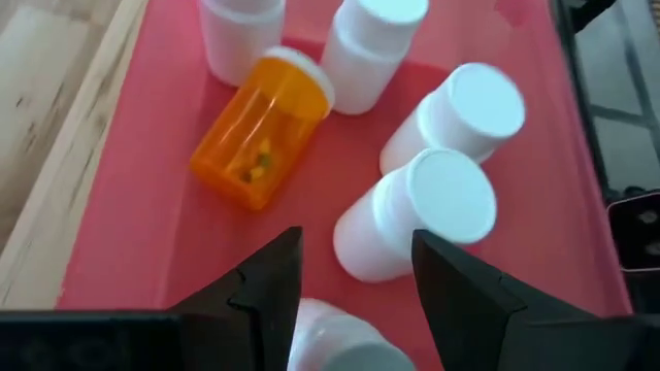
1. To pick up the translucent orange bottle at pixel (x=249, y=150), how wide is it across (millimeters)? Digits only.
39
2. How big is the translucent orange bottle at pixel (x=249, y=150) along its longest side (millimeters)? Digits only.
72
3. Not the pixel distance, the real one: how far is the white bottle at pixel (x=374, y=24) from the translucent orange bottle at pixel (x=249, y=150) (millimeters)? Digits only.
76
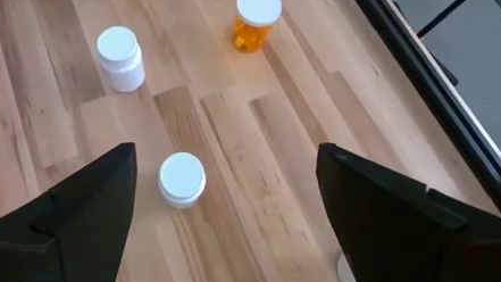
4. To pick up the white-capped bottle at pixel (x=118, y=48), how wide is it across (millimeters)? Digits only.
38
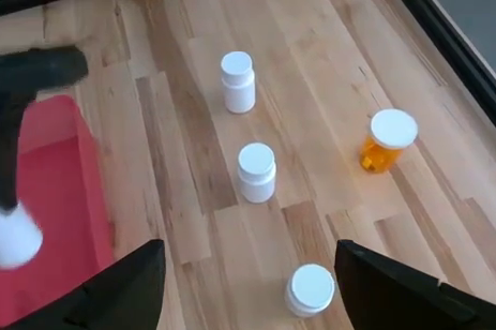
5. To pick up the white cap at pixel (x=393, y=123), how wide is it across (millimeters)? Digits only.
44
